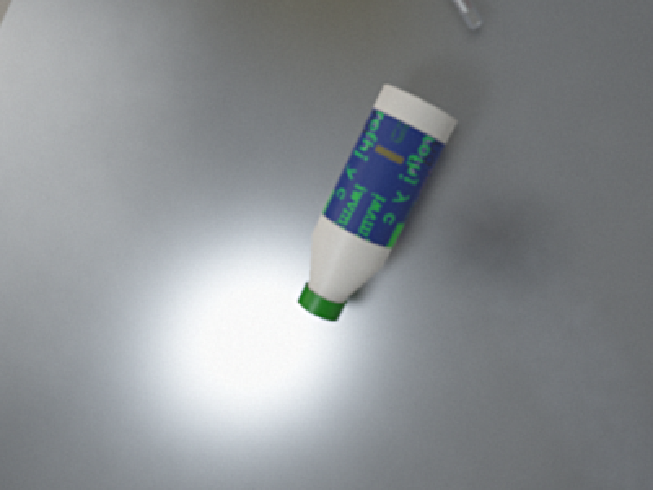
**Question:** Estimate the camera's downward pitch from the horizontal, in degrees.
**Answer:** 75°

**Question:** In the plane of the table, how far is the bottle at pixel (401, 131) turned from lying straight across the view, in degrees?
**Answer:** 63°

